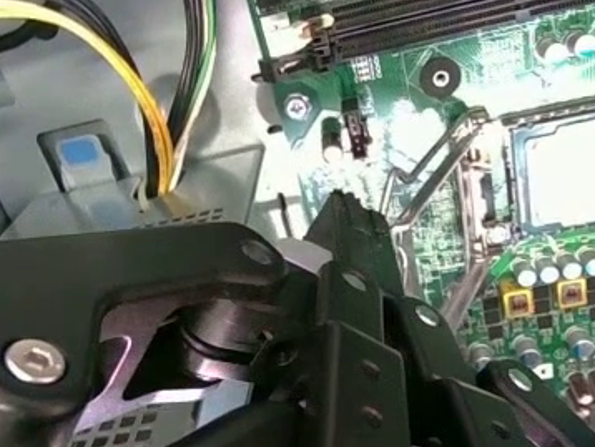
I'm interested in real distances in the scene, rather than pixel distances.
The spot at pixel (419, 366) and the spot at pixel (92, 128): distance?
I'd say 15.6 centimeters.
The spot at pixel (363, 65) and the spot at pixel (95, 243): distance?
I'd say 12.4 centimeters.
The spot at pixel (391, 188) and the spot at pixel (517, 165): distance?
I'd say 4.0 centimeters.
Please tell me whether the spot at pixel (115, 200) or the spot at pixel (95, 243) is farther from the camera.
That would be the spot at pixel (115, 200).
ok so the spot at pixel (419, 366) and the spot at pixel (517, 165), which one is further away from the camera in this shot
It would be the spot at pixel (517, 165).
